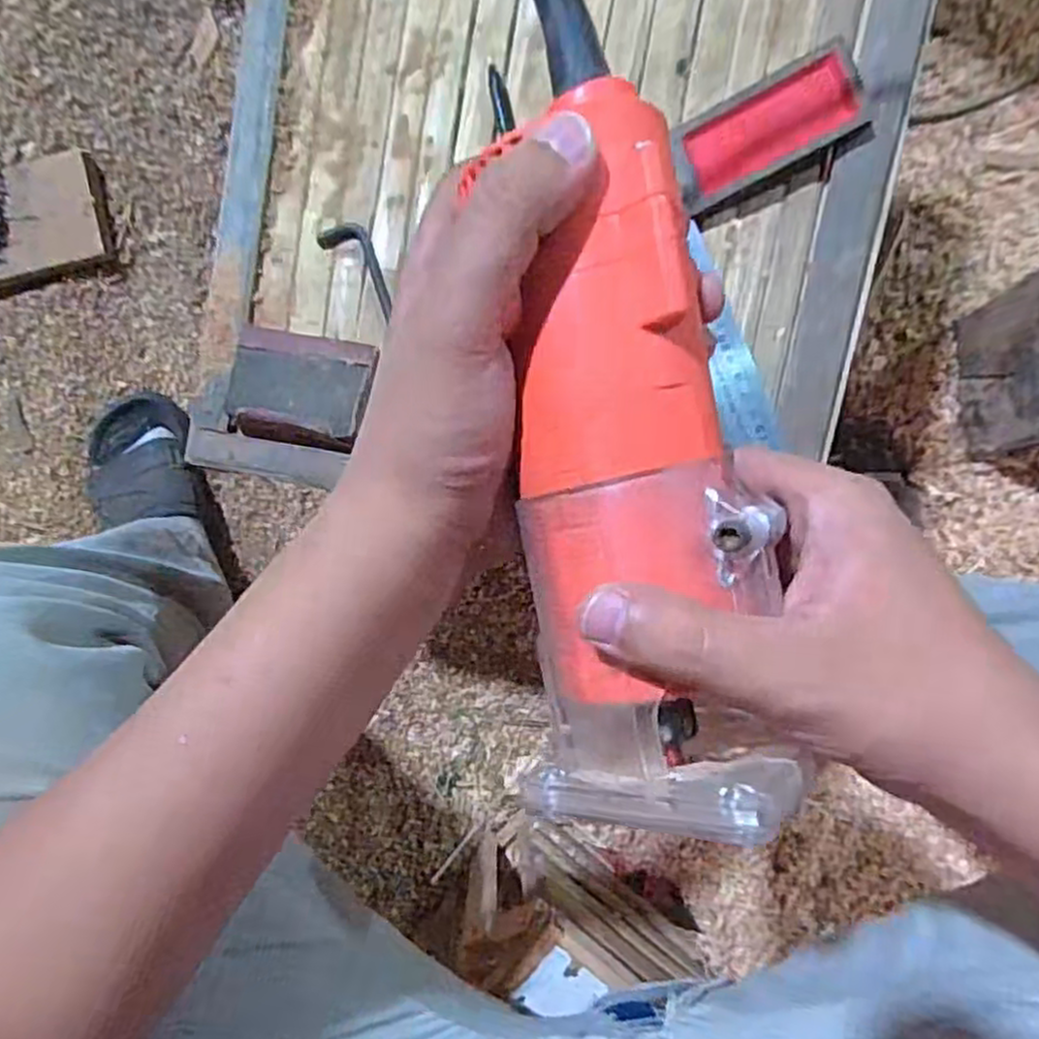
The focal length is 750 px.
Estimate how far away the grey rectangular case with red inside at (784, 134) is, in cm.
35.9
